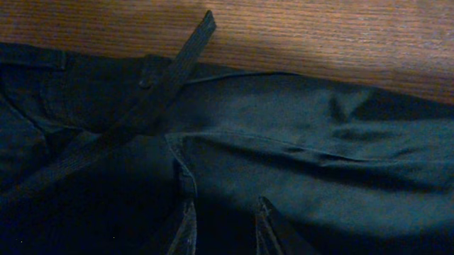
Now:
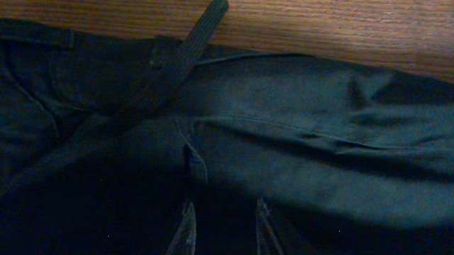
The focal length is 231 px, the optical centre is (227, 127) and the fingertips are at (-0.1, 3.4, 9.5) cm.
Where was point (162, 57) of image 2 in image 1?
[152, 76]
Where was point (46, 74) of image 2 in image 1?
[37, 94]
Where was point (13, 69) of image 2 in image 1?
[3, 90]
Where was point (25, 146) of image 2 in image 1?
[12, 163]
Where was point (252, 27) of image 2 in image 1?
[239, 45]
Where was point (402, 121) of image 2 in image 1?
[380, 135]
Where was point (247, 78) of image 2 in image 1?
[233, 96]
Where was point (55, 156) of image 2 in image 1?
[47, 172]
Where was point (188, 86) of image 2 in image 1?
[177, 104]
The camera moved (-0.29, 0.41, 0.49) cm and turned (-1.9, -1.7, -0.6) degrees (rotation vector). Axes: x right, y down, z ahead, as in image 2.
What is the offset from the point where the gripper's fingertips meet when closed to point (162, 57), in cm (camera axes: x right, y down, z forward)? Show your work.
In image 1: (152, 76)
Lens distortion: small
With the camera's turn undone = (152, 76) rotated by (1.9, 1.7, 0.6) degrees = (160, 68)
Parallax in y = 68 - 57 = 11 px
Pixels from centre = 68 - 127 = -59 px
Depth = (focal length * move down - pixels from centre * move ahead) / parallax = (231 * 0.41 - (-59) * 0.49) / 11 = (94.71 - (-28.91)) / 11 = 123.62 / 11 = 11.2 cm
Right of the camera = (x - centre x) * depth / focal length = (162 - 227) * 11.2 / 231 = -3.2 cm
Down from the camera = (y - centre y) * depth / focal length = (57 - 127) * 11.2 / 231 = -3.4 cm
From the fingertips = (right, down, depth) - fingertips = (-3.2, -3.4, 11.2) - (-0.1, 3.4, 9.5) = (-3.1, -6.8, 1.7) cm
Between the fingers? no
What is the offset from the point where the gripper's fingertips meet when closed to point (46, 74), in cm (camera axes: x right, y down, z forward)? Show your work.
In image 1: (37, 94)
Lens distortion: small
With the camera's turn undone = (37, 94) rotated by (1.9, 1.7, 0.6) degrees = (48, 85)
Parallax in y = 85 - 74 = 11 px
Pixels from centre = 85 - 127 = -42 px
Depth = (focal length * move down - pixels from centre * move ahead) / parallax = (231 * 0.41 - (-42) * 0.49) / 11 = (94.71 - (-20.58)) / 11 = 115.29 / 11 = 10.5 cm
Right of the camera ~ -8.4 cm
Down from the camera ~ -2.5 cm
From the fingertips = (right, down, depth) - fingertips = (-8.4, -2.5, 10.5) - (-0.1, 3.4, 9.5) = (-8.3, -5.9, 1.0) cm
Between the fingers? no
